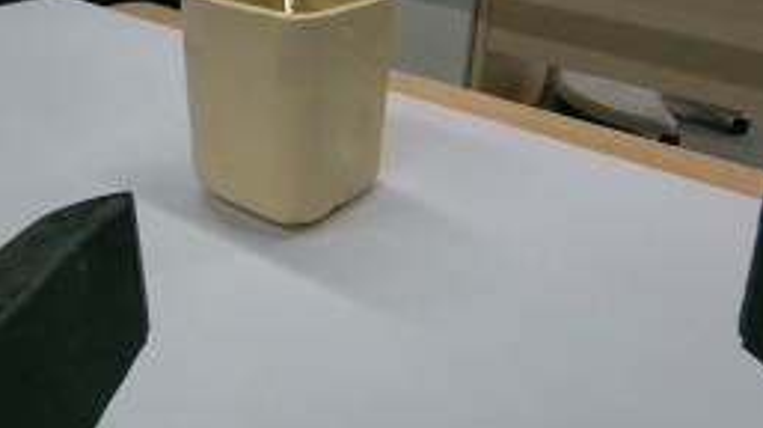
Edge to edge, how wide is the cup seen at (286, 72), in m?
Just about 0.096 metres.

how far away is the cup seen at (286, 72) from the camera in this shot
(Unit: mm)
I'd say 277 millimetres.

